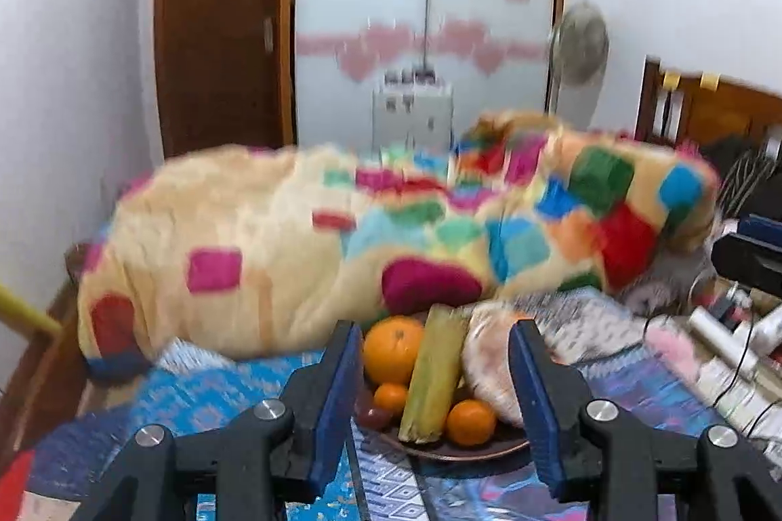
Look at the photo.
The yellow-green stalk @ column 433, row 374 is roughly 0.037m across.
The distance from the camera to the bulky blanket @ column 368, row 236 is 0.647m.
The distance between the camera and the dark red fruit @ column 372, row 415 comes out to 0.301m.
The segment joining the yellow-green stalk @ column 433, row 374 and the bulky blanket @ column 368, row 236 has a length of 0.372m.
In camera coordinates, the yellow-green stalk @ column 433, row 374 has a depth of 0.304m.
